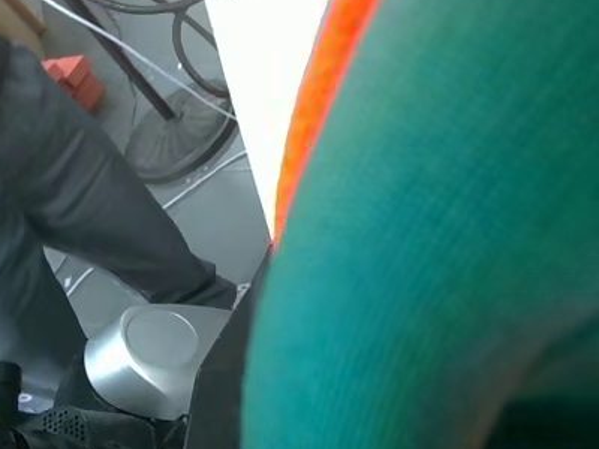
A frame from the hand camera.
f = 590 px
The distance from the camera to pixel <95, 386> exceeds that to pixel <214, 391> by 329 mm.
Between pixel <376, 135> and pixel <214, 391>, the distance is 35 mm.
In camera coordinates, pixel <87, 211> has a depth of 768 mm.
